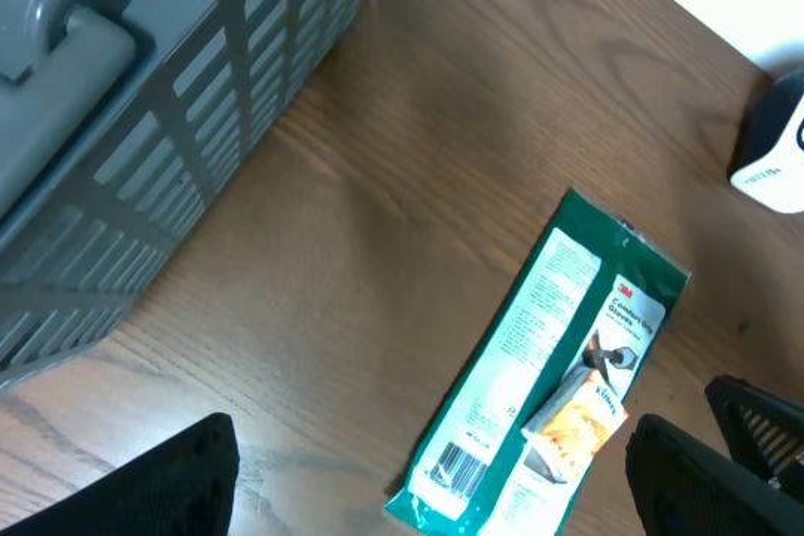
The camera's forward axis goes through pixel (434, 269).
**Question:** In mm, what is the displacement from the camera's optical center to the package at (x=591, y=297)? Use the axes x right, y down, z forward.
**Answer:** (132, 23, 410)

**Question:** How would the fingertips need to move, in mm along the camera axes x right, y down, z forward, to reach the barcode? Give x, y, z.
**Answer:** (16, 120, 264)

